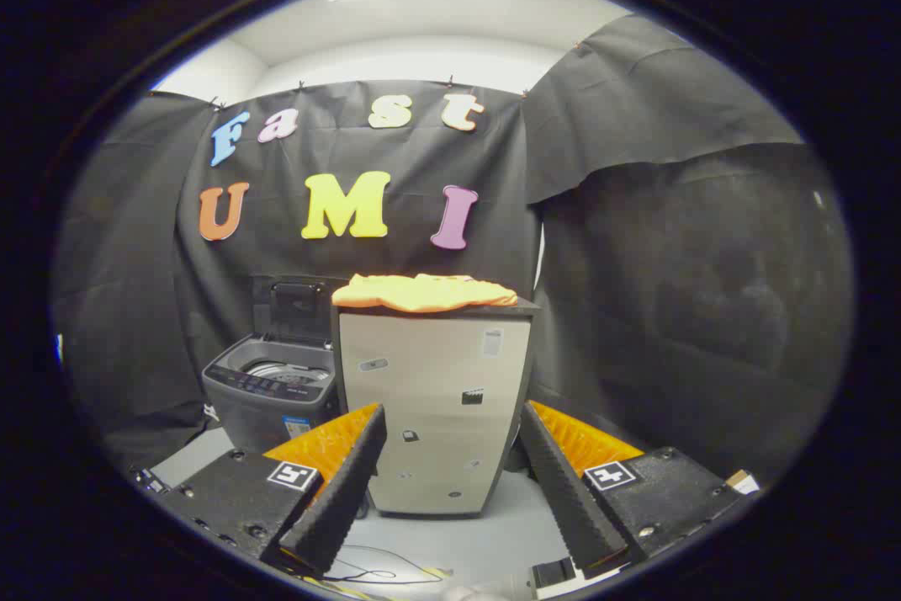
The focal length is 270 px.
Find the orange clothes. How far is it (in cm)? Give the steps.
Pixel: (425, 292)
Edges: (333, 293), (516, 293)
Apparent span = 516 − 333 = 183 px
True span ≈ 34.1 cm
Depth = focal length × true span / apparent span = 270 × 34.1 / 183 = 50.3 cm
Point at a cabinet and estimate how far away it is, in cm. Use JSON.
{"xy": [432, 398], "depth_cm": 47.8}
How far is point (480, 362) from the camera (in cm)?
47.8
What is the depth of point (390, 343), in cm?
45.3
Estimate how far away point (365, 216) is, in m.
0.974
